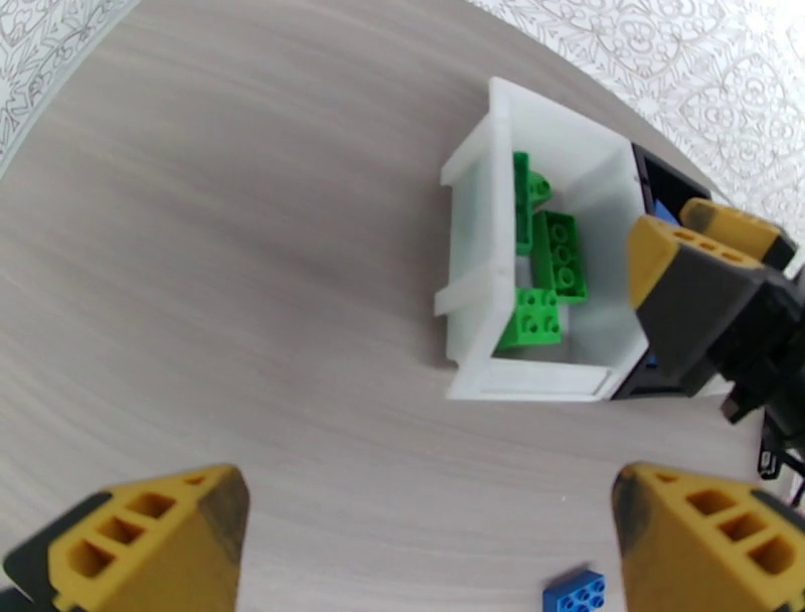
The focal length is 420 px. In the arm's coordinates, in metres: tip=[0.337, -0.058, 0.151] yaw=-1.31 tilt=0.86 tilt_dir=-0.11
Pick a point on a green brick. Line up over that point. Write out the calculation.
Green brick: at (557, 271)
Going straight down, the gripper lands at: (323, 452)
Error right in the picture ≈ 0.146 m
Error up in the picture ≈ 0.117 m
Picture right, in the arm's axes = (cos(yaw), sin(yaw)) = (cos(-1.31), sin(-1.31)) = (0.258, -0.966)
Picture up, in the arm's axes = (-sin(yaw), cos(yaw)) = (0.966, 0.258)
Move = error right * picture right + error up * picture up = 0.146 * (0.258, -0.966) + 0.117 * (0.966, 0.258) = (0.151, -0.111) m
Goal = tip + move = (0.337, -0.058) + (0.151, -0.111) = (0.488, -0.169) m
Length of the move = sqrt(0.151^2 + (-0.111)^2) = 0.187 m
Lined up to begin with (within 0.02 m)? 0.187 >= 0.02, so no
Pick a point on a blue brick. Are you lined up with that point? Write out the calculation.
Blue brick: at (580, 594)
Going straight down, the gripper lands at: (323, 452)
Error right in the picture ≈ 0.177 m
Error up in the picture ≈ -0.123 m
Picture right, in the arm's axes = (cos(yaw), sin(yaw)) = (cos(-1.31), sin(-1.31)) = (0.258, -0.966)
Picture up, in the arm's axes = (-sin(yaw), cos(yaw)) = (0.966, 0.258)
Move = error right * picture right + error up * picture up = 0.177 * (0.258, -0.966) + (-0.123) * (0.966, 0.258) = (-0.073, -0.203) m
Goal = tip + move = (0.337, -0.058) + (-0.073, -0.203) = (0.264, -0.261) m
Length of the move = sqrt((-0.073)^2 + (-0.203)^2) = 0.216 m
Lined up (within 0.02 m)? 0.216 >= 0.02, so no
